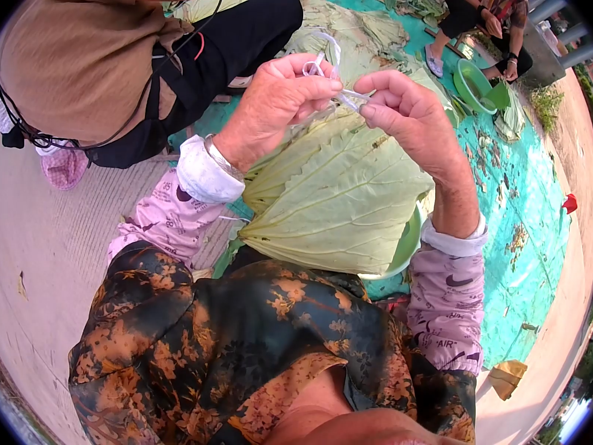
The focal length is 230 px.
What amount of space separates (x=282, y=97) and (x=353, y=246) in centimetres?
27.7

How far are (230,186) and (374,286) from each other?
71.4 cm

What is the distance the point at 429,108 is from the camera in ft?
0.49

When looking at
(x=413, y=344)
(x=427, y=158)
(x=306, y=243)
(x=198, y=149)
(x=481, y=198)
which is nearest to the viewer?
(x=427, y=158)

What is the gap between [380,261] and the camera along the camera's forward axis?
16.11 inches

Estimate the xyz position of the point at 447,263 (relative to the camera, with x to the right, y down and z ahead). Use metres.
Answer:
(0.174, 0.048, 0.217)

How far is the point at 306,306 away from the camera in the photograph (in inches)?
9.66

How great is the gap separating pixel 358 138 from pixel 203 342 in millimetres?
313

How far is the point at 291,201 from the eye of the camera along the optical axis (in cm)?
32.4

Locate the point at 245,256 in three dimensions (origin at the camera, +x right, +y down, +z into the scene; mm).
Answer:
(-100, 68, 438)

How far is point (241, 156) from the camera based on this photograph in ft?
0.67

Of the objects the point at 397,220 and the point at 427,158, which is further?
the point at 397,220

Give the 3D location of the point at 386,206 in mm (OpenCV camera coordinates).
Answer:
(140, -25, 337)

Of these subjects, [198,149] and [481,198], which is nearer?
[198,149]

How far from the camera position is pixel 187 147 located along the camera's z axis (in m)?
0.20

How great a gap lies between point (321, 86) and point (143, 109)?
321 mm

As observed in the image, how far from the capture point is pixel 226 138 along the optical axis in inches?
7.35

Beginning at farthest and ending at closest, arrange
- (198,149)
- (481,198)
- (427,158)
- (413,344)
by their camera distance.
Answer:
(481,198) → (413,344) → (198,149) → (427,158)

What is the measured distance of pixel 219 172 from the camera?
0.20 metres

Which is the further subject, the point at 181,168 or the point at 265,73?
the point at 181,168

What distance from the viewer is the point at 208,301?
201 millimetres

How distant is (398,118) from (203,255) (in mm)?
734

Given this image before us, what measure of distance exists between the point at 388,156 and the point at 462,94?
3.560 feet
